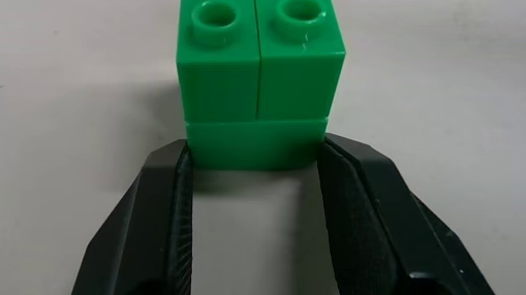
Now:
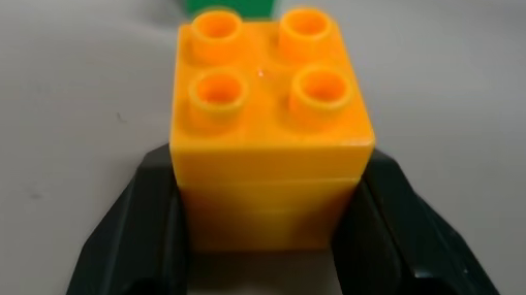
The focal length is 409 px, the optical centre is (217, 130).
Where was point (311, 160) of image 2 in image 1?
moved
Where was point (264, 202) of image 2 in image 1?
moved
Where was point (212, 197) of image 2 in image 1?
moved
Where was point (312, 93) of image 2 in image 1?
moved
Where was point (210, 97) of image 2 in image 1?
moved
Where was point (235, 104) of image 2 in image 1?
moved
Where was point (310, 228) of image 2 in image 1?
moved
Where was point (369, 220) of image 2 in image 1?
on the gripper
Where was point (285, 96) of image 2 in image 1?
moved
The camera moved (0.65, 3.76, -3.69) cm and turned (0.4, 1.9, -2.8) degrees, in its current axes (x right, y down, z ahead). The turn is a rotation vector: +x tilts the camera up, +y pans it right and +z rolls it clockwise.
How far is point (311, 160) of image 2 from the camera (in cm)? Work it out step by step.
Same point in image 1: it moved, so can't triangulate
Depth by eye: about 6.7 cm
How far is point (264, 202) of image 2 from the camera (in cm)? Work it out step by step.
Same point in image 1: it moved, so can't triangulate
Depth by eye: about 7.6 cm
